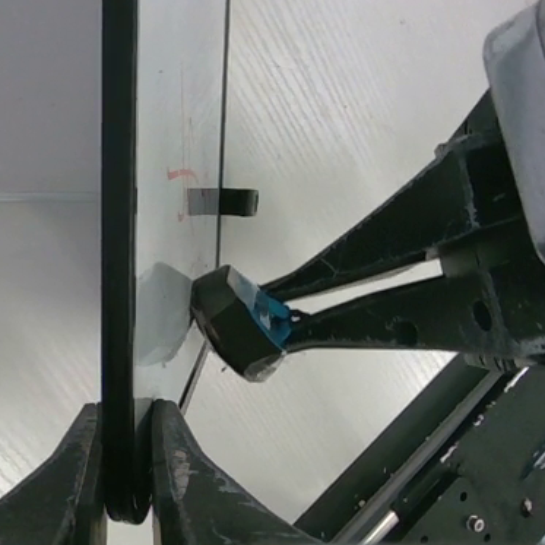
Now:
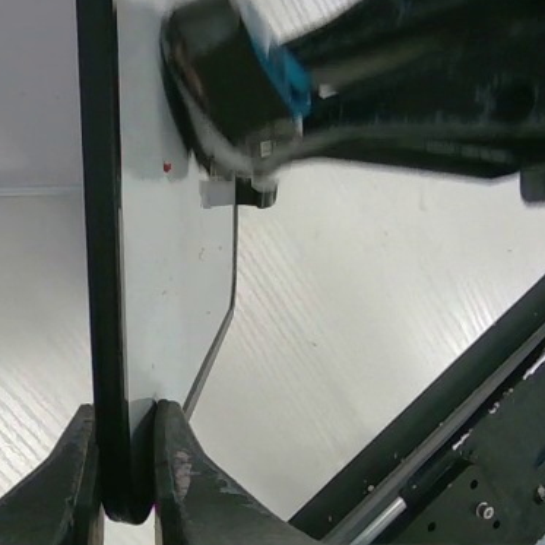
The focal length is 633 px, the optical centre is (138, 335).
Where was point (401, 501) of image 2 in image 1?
[392, 515]
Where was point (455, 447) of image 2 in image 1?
[442, 460]
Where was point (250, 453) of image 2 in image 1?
[241, 467]
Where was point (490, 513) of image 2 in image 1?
[480, 526]
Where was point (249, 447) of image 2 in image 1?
[239, 461]
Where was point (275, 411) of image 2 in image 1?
[265, 423]
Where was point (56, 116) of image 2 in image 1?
[44, 122]
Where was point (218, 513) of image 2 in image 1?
on the gripper
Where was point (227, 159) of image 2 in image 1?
moved
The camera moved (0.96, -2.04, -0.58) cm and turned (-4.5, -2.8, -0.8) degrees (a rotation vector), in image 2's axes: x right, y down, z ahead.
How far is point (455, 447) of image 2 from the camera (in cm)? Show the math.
Match in image 1: (442, 460)
Lens distortion: small
Without the rotation = (442, 460) rotated by (4.5, 2.8, 0.8) degrees = (475, 416)
Parallax in y = 416 - 447 = -31 px
Pixels from centre = 416 - 335 = 81 px
Depth = (focal length · move down - pixels from centre · move ahead) / parallax = (633 · (-2.04) - 81 · (-0.58)) / (-31) = (-1291.32 - (-46.98)) / (-31) = -1244.34 / (-31) = 40.1 cm
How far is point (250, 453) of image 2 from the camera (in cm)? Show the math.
Match in image 1: (241, 467)
Lens distortion: small
Without the rotation = (241, 467) rotated by (4.5, 2.8, 0.8) degrees = (270, 418)
Parallax in y = 418 - 453 = -35 px
Pixels from centre = 418 - 335 = 83 px
Depth = (focal length · move down - pixels from centre · move ahead) / parallax = (633 · (-2.04) - 83 · (-0.58)) / (-35) = (-1291.32 - (-48.14)) / (-35) = -1243.18 / (-35) = 35.5 cm
